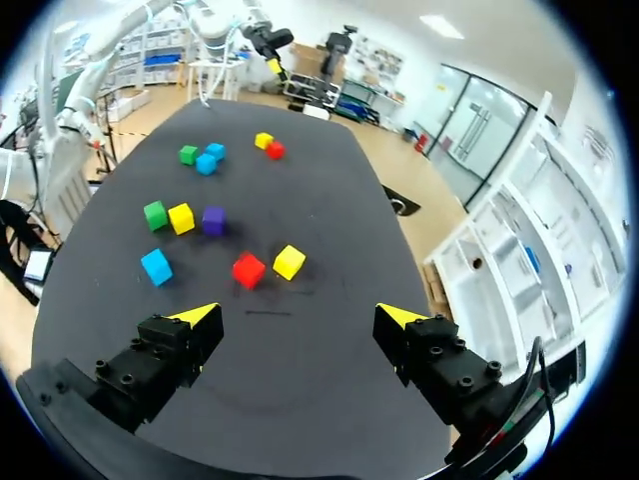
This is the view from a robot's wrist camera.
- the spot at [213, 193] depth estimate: 355 millimetres
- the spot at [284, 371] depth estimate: 208 millimetres
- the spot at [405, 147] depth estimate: 3709 millimetres
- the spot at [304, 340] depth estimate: 242 millimetres
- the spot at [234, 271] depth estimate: 258 millimetres
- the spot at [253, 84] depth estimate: 3322 millimetres
